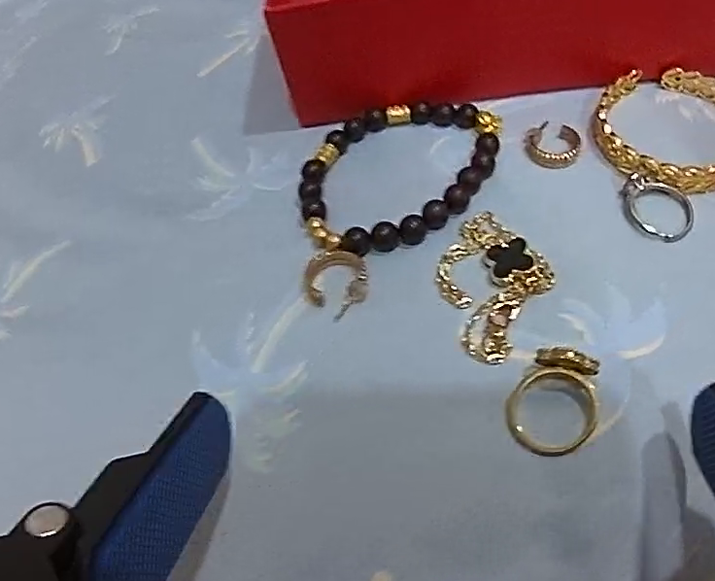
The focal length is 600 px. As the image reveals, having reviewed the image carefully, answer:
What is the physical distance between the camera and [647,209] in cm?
15.8

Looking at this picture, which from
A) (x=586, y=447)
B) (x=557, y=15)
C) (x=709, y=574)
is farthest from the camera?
(x=557, y=15)

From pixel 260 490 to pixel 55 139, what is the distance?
191 mm

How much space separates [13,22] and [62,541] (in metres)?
0.41

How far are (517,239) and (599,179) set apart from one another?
3.8 centimetres

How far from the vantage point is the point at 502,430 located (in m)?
0.13

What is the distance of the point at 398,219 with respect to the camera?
0.571ft

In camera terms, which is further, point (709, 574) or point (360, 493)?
point (360, 493)

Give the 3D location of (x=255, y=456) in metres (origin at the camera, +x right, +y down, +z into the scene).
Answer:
(-0.026, 0.040, 0.140)

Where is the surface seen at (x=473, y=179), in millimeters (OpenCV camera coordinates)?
(34, -33, 171)

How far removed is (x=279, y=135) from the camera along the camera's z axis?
0.681 ft

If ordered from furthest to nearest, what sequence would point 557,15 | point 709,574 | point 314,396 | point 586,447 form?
point 557,15, point 314,396, point 586,447, point 709,574

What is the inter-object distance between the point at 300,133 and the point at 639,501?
0.16m

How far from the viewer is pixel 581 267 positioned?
15.2 centimetres

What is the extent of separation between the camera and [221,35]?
0.26 meters

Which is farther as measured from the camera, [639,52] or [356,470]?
[639,52]

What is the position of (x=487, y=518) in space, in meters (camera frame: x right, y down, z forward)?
(0.026, 0.050, 0.121)

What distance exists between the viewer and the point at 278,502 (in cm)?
13.2

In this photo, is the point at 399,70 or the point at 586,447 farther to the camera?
the point at 399,70

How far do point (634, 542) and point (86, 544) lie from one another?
0.10 m

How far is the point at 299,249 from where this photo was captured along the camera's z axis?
175mm

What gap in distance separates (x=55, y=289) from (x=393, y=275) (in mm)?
116

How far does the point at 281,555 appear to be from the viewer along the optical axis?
125 millimetres
